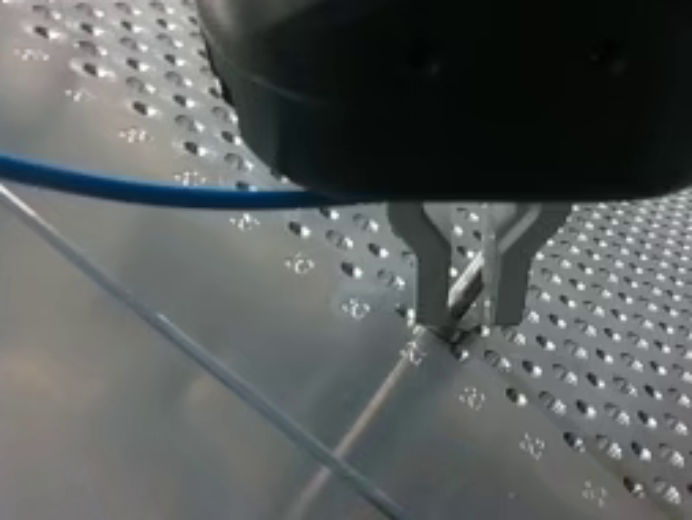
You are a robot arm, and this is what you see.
(1) how about pixel x=110, y=69, is it farther than 20 cm from the camera
(yes/no)
Solution: Yes
(2) Distance of pixel x=247, y=502 from the lens in cm?
Solution: 15.7 cm
(3) Range to pixel x=116, y=294 in cm?
Solution: 18.5 cm
(4) How far from the camera would you say pixel x=228, y=327 is in cm?
Solution: 19.5 cm
(5) How far into the scene is pixel x=67, y=346, counting from the camera in cm?
Solution: 16.6 cm
